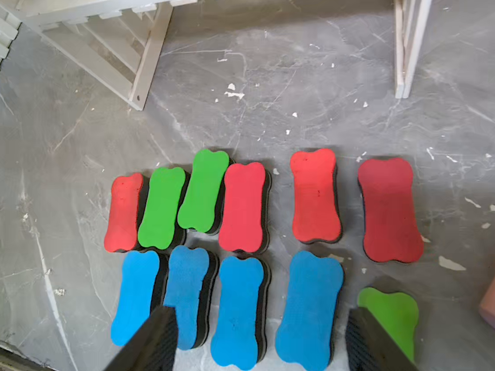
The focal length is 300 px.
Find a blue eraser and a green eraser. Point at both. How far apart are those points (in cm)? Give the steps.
Blue eraser: pixel (304, 336), depth ≈ 20.8 cm
Green eraser: pixel (200, 207), depth ≈ 26.7 cm
Offset across the image ≈ 11.0 cm
Depth offset = 26.7 − 20.8 = 5.9 cm
Straight-line distance = √(offset across the image² + depth offset²) = √(11.0² + 5.9²) = 12.5 cm
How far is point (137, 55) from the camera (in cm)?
34.8
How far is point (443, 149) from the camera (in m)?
0.238
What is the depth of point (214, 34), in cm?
36.0
